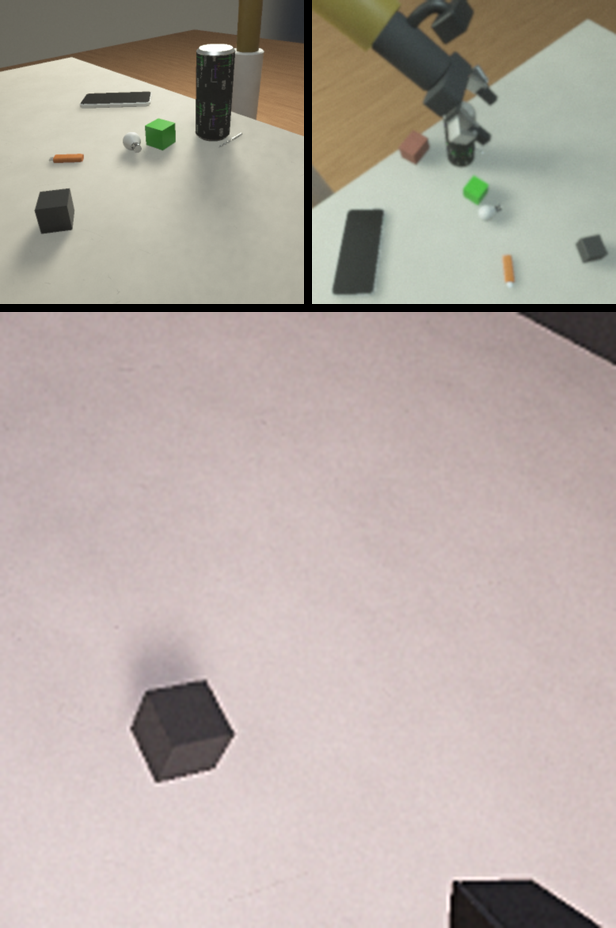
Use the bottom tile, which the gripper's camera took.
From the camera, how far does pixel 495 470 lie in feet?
2.237

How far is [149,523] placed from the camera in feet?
1.609

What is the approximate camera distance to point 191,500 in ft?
1.708

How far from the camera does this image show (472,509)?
632 millimetres

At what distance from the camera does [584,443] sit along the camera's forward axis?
0.764 m

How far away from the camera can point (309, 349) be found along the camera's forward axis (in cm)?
71.1

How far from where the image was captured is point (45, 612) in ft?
1.351
